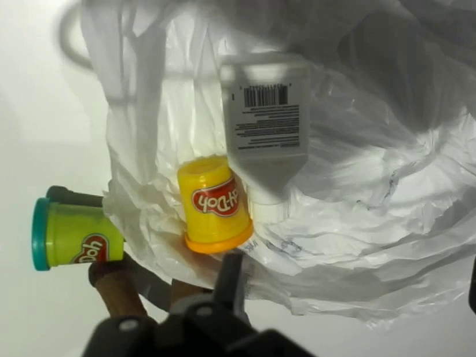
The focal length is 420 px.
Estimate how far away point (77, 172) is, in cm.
30.8
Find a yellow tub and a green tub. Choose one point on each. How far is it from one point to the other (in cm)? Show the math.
Yellow tub: pixel (213, 203), depth ≈ 28.8 cm
Green tub: pixel (72, 232), depth ≈ 28.0 cm
Gap in the image plane ≈ 9.4 cm
Depth gap = 28.8 − 28.0 = 0.8 cm
Total distance = √(gap in the image plane² + depth gap²) = √(9.4² + 0.8²) = 9.4 cm
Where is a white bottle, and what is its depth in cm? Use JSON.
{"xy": [265, 128], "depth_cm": 27.2}
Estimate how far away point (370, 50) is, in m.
0.285
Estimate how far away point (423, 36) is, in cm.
28.4
